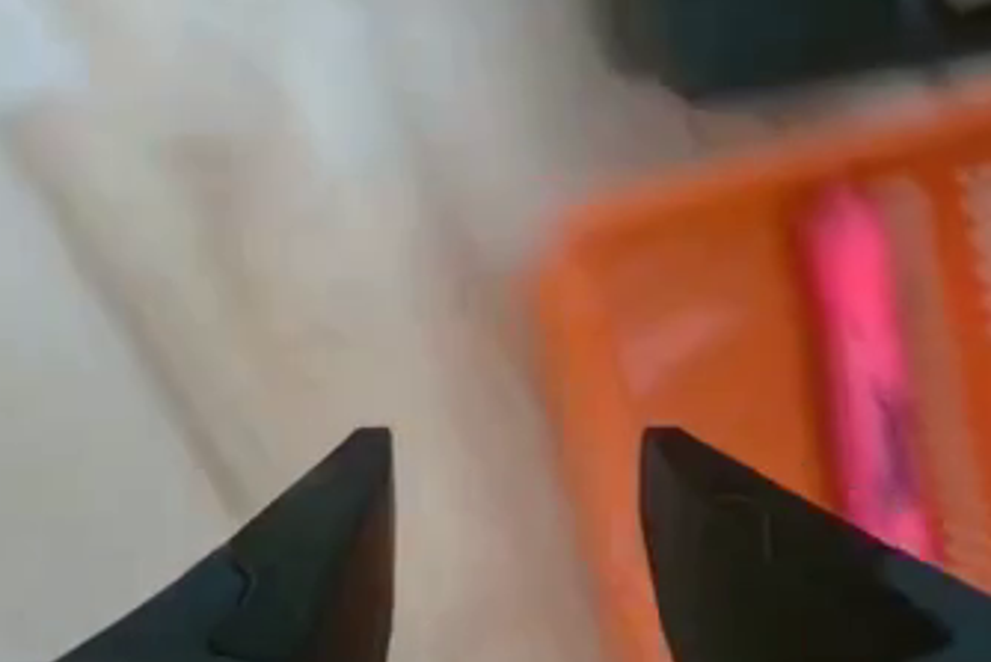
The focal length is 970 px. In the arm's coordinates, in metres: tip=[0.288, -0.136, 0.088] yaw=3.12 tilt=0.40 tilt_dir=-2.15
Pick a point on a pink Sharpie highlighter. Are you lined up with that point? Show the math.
Pink Sharpie highlighter: at (847, 244)
Where the gripper would land: (368, 366)
Error right in the picture ≈ 0.108 m
Error up in the picture ≈ 0.027 m
Picture right, in the arm's axes = (cos(yaw), sin(yaw)) = (cos(3.12), sin(3.12)) = (-1.000, 0.022)
Picture up, in the arm's axes = (-sin(yaw), cos(yaw)) = (-0.022, -1.000)
Move = error right × picture right + error up × picture up = 0.108 × (-1.000, 0.022) + 0.027 × (-0.022, -1.000) = (-0.109, -0.025) m
Target = tip + move = (0.288, -0.136) + (-0.109, -0.025) = (0.179, -0.161) m
Length of the move = √((-0.109)² + (-0.025)²) = 0.112 m
Lined up (within 0.02 m)? 0.112 ≥ 0.02, so no
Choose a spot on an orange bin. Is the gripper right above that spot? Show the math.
Orange bin: at (675, 307)
Where the gripper would land: (368, 366)
Error right in the picture ≈ 0.072 m
Error up in the picture ≈ 0.014 m
Picture right, in the arm's axes = (cos(yaw), sin(yaw)) = (cos(3.12), sin(3.12)) = (-1.000, 0.022)
Picture up, in the arm's axes = (-sin(yaw), cos(yaw)) = (-0.022, -1.000)
Move = error right × picture right + error up × picture up = 0.072 × (-1.000, 0.022) + 0.014 × (-0.022, -1.000) = (-0.072, -0.012) m
Target = tip + move = (0.288, -0.136) + (-0.072, -0.012) = (0.216, -0.148) m
Length of the move = √((-0.072)² + (-0.012)²) = 0.073 m
Lined up (within 0.02 m)? 0.073 ≥ 0.02, so no
